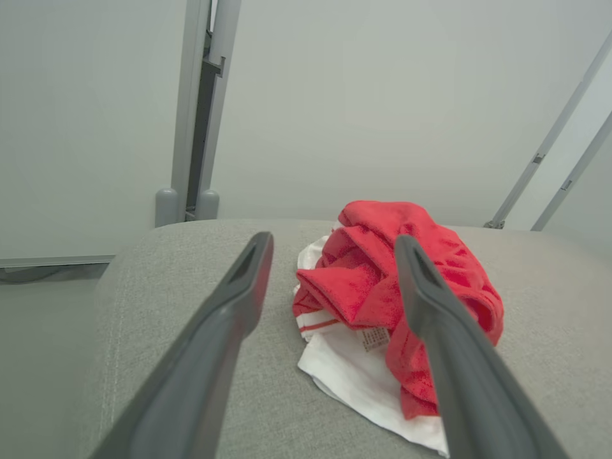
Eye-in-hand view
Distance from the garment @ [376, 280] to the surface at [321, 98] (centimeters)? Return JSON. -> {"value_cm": 53}
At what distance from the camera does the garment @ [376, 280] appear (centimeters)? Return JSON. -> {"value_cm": 22}
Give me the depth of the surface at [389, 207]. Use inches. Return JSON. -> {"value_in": 11}
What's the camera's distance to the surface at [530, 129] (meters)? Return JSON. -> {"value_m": 0.95}
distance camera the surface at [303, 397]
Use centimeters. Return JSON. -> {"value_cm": 21}
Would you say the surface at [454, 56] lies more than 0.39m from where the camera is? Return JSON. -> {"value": true}
